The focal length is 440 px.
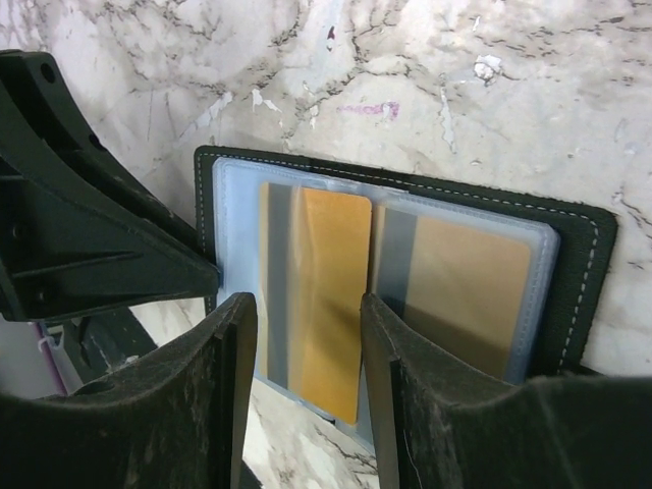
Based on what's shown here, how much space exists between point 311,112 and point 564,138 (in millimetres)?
91

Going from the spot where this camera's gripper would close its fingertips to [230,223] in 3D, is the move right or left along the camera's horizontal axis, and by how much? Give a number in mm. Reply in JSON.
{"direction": "left", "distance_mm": 35}

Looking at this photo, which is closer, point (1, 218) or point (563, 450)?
point (563, 450)

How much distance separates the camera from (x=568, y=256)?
112 mm

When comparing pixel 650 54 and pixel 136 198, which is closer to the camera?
pixel 650 54

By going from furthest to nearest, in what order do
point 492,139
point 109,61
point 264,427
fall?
point 109,61
point 264,427
point 492,139

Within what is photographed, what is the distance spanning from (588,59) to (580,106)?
0.036 ft

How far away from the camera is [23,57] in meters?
0.169

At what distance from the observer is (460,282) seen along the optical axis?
12.7 cm

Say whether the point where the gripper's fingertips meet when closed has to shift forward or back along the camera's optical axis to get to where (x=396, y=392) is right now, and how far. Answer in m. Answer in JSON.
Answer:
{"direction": "back", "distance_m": 0.068}

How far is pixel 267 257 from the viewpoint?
7.07 inches

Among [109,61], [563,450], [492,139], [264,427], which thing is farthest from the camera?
[109,61]

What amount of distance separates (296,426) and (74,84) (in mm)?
293

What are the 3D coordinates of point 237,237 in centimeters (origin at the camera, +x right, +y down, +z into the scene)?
(-3.8, -0.3, 18.9)

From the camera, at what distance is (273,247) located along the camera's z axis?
0.176 meters

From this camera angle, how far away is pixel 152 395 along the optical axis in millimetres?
65

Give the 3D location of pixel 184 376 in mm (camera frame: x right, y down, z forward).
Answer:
(-26, 24, 80)

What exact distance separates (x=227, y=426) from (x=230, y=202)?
0.105 metres

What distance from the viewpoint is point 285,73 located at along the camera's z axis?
0.577 feet

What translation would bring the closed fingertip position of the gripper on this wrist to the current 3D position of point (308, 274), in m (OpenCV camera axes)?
(-0.001, -0.009, 0.017)

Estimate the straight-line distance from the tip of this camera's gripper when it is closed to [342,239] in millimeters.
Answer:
25

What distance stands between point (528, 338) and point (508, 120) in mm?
59

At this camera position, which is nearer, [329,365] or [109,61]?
[329,365]

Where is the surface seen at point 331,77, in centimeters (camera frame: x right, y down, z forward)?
(0.2, -6.0, 16.1)

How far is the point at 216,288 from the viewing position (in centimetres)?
19.5

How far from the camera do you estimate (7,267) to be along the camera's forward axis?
0.550 feet

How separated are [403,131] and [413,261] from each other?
0.042 m
